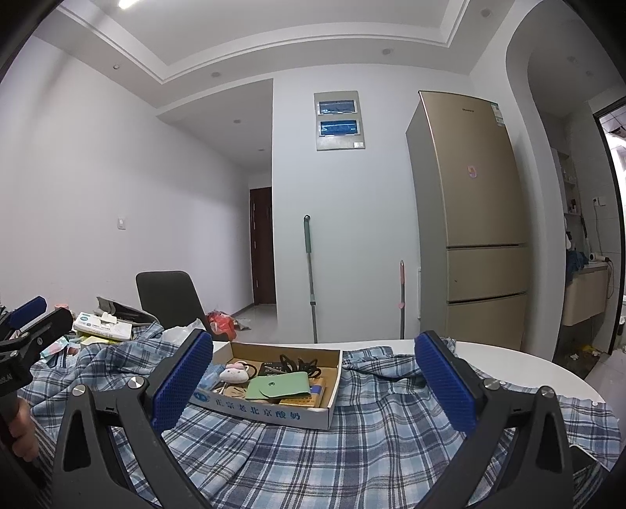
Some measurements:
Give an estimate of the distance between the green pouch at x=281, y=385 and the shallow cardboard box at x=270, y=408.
2.6 inches.
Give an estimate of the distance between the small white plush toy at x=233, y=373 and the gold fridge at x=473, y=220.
43.0 inches.
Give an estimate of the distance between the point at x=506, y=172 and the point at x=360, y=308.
46.7 inches.
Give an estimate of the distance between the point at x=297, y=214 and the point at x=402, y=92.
48.9 inches.
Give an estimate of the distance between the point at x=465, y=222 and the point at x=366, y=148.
33.5 inches.
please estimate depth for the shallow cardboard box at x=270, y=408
10.3 inches.
